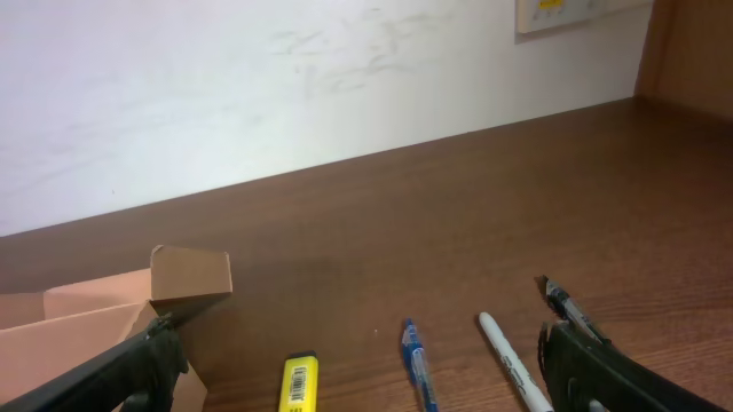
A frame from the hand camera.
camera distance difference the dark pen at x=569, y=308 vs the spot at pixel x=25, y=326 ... 4.7 centimeters
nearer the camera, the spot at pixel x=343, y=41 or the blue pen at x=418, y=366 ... The blue pen at x=418, y=366
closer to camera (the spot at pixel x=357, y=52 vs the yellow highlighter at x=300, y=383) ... The yellow highlighter at x=300, y=383
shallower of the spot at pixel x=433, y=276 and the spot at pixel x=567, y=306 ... The spot at pixel x=567, y=306
